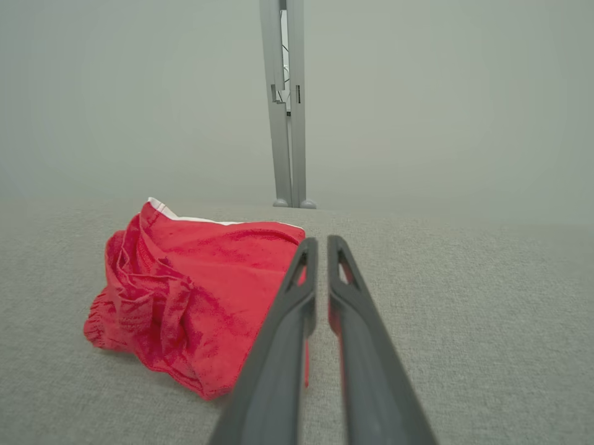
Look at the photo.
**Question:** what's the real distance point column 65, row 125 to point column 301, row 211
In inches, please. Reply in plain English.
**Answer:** The distance from point column 65, row 125 to point column 301, row 211 is 28.4 inches.

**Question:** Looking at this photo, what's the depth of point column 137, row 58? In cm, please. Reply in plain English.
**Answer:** Looking through the camera, point column 137, row 58 is about 66.0 centimeters away.

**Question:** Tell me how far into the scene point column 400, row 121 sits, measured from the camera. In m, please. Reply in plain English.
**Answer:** Looking through the camera, point column 400, row 121 is about 0.622 meters away.

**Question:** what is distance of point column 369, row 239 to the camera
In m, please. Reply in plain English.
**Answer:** The estimated depth of point column 369, row 239 from the camera is 0.357 meters.

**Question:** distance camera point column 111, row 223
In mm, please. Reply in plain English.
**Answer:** The camera is separated from point column 111, row 223 by 407 millimeters.

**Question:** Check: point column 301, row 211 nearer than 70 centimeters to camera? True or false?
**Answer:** True.

